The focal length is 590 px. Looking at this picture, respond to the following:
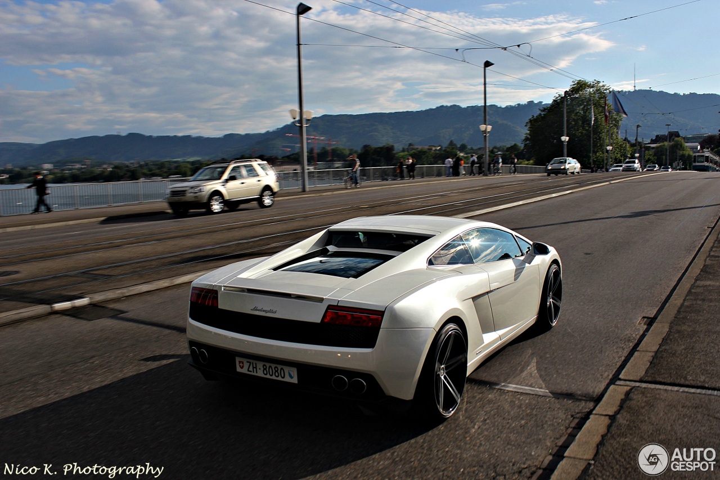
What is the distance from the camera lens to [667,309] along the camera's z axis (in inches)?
252

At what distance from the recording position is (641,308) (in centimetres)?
659

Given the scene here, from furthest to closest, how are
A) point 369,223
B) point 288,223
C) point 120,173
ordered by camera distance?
point 120,173
point 288,223
point 369,223

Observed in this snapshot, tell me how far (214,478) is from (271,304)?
3.34 feet

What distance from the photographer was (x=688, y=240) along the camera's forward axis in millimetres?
11828

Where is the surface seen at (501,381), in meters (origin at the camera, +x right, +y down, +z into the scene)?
(1.07, 1.06, 4.44)

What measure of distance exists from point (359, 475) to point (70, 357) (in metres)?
3.27

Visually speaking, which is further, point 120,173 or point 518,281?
point 120,173

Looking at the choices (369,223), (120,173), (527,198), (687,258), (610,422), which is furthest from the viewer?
(120,173)

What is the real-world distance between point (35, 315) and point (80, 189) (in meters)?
20.1

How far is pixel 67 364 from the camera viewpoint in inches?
194

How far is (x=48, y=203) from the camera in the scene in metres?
24.2

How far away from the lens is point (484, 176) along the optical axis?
48844 millimetres

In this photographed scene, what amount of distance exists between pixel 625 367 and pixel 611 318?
1598 millimetres

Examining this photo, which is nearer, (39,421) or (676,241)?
(39,421)

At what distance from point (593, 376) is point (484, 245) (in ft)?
4.33

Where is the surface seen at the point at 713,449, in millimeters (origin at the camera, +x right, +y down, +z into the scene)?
(1979, 1171, 3293)

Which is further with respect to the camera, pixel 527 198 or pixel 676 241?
pixel 527 198

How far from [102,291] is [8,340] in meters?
1.96

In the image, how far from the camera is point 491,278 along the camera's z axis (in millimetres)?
4492

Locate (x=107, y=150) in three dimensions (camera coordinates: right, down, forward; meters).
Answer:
(-23.91, -8.47, 55.75)

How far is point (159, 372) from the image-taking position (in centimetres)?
466

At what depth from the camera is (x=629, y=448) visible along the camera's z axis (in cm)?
331
